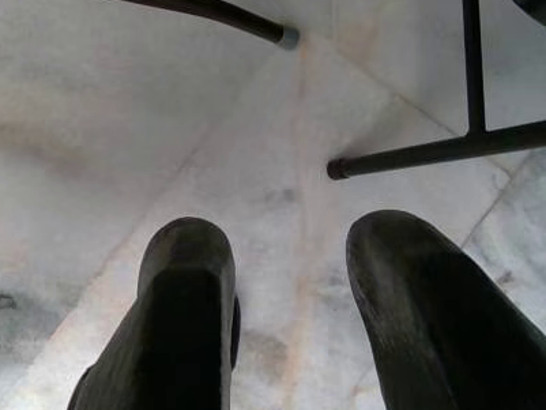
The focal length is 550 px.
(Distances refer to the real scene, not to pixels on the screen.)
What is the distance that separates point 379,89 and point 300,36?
0.362 feet

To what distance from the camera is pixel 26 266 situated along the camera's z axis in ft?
2.005

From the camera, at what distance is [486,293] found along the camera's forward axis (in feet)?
0.243

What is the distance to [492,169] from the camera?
0.658m

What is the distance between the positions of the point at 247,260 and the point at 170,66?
0.243 meters

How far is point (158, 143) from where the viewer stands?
0.627 metres

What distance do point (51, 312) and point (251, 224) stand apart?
0.831 feet

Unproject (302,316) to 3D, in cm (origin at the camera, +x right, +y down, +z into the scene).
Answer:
(3.2, 12.8, 63.5)

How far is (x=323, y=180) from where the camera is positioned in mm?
640

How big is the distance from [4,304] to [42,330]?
5.4cm

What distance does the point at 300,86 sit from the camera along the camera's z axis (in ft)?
2.104

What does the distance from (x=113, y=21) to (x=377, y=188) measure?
364mm

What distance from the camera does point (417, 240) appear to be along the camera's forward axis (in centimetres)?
8.5

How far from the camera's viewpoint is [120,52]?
627mm

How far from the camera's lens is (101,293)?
0.615 m

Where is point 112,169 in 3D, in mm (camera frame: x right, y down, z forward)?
(-188, -41, 622)

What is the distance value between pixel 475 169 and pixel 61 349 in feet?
1.708

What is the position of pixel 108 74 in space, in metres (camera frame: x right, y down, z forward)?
(-0.194, -0.153, 0.625)
